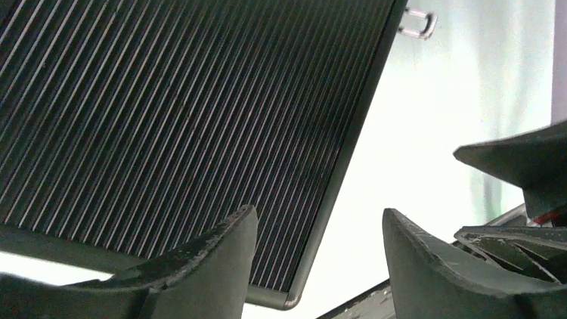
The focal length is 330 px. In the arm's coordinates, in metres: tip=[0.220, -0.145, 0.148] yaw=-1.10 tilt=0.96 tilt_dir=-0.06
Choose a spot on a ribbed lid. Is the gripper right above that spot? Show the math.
Ribbed lid: pixel (174, 121)
Going straight down, the gripper lands at: (246, 191)
Gap right in the image ~ -0.042 m
Gap up in the image ~ 0.044 m
Image right, in the arm's axes = (cos(yaw), sin(yaw)) = (cos(-1.10), sin(-1.10)) = (0.454, -0.891)
Image up, in the arm's axes = (-sin(yaw), cos(yaw)) = (0.891, 0.454)
Move = gap right * image right + gap up * image up = -0.042 * (0.454, -0.891) + 0.044 * (0.891, 0.454) = (0.020, 0.057) m
Goal = tip + move = (0.220, -0.145) + (0.020, 0.057) = (0.240, -0.088) m
Distance to move = sqrt(0.020**2 + 0.057**2) = 0.060 m
Lined up (within 0.02 m)? 0.060 >= 0.02, so no
